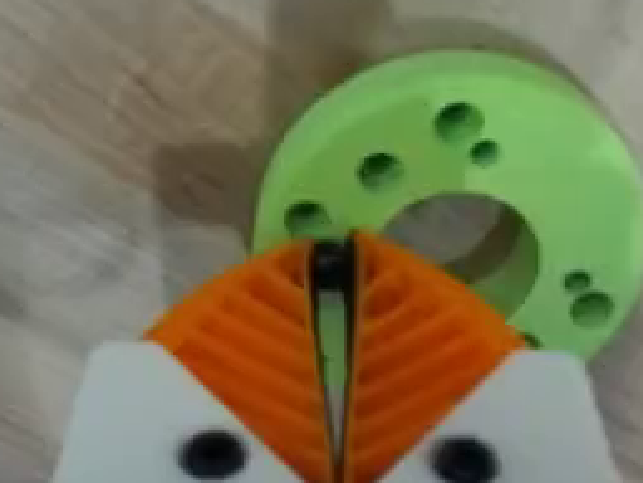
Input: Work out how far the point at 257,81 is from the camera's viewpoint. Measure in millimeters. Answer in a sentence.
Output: In camera coordinates, the point at 257,81 has a depth of 203 mm.
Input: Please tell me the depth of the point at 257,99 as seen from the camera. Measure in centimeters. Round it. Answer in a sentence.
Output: The point at 257,99 lies at roughly 20 cm from the camera.
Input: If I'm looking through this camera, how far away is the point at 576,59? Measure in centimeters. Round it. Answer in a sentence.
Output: The point at 576,59 lies at roughly 20 cm from the camera.
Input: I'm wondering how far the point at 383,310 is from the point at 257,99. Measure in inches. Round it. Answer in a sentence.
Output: The point at 257,99 and the point at 383,310 sit about 2 in from each other.
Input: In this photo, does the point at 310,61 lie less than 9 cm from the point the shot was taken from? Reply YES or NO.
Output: NO
